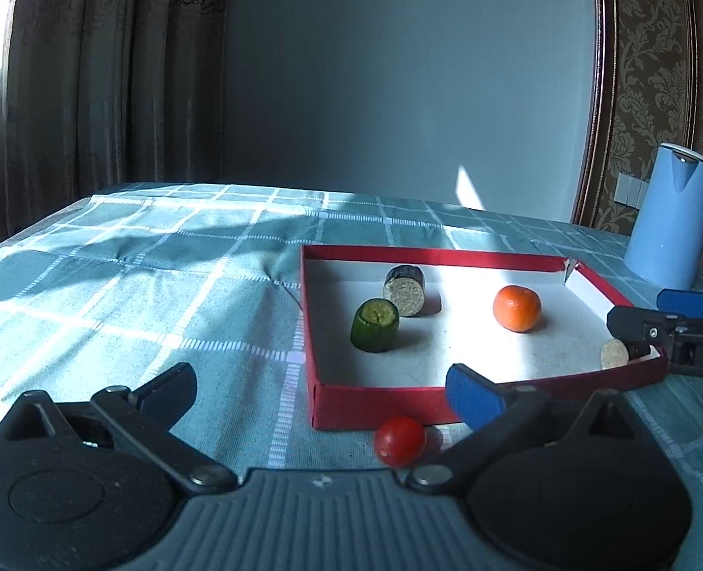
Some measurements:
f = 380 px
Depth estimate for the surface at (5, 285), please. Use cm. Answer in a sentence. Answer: In this image, the depth of the surface at (5, 285) is roughly 25.4 centimeters.
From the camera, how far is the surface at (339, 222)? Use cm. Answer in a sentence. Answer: Measured from the camera, the surface at (339, 222) is 51.5 centimeters away.
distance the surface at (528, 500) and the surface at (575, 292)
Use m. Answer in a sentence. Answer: Between the surface at (528, 500) and the surface at (575, 292), the distance is 0.407 meters.
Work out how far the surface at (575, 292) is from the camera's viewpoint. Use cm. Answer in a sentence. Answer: The camera sees the surface at (575, 292) at a depth of 38.6 centimeters.
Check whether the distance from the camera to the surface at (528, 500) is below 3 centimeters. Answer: no
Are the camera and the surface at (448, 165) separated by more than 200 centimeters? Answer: no
